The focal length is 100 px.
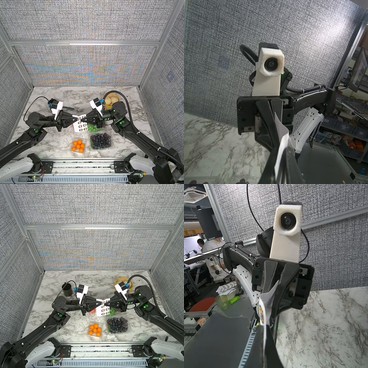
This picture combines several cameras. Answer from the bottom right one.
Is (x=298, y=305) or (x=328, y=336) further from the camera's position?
(x=328, y=336)

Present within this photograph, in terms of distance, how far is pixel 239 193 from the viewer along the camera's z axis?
0.604m

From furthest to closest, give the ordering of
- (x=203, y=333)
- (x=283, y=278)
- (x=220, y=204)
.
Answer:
(x=220, y=204) → (x=203, y=333) → (x=283, y=278)

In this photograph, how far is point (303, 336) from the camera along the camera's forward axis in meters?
0.479

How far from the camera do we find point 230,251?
40.2 cm

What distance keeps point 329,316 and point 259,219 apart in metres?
0.654

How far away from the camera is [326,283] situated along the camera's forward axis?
30.90 inches

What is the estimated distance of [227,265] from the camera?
1.469 ft

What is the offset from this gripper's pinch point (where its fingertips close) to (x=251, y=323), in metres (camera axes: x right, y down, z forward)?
(-0.138, 0.212, 0.509)

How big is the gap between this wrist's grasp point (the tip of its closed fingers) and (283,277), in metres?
0.066

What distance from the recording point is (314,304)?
2.092ft

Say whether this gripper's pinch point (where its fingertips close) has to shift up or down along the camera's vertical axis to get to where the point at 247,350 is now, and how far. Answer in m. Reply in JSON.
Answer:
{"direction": "down", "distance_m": 0.270}

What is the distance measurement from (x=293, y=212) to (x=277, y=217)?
21mm

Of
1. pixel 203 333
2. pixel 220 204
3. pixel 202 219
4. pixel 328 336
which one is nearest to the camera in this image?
pixel 328 336

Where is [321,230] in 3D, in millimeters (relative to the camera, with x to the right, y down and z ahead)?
(265, -257, 646)

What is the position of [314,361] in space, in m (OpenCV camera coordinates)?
(0.134, 0.284, 0.395)

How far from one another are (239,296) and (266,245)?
77.2cm

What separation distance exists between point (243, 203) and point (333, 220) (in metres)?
0.543

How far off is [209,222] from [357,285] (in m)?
1.170

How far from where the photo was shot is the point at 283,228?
138 millimetres

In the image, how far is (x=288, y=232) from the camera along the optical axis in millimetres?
137

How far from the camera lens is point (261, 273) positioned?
173 millimetres

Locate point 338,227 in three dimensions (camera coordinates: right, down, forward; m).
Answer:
(0.350, -0.258, 0.630)

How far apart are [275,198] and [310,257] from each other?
1.346 ft

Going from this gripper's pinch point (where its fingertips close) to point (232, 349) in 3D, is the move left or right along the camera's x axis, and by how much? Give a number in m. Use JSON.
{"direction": "left", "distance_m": 0.201}

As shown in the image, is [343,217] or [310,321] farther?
[343,217]

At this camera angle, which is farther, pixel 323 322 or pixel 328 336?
pixel 323 322
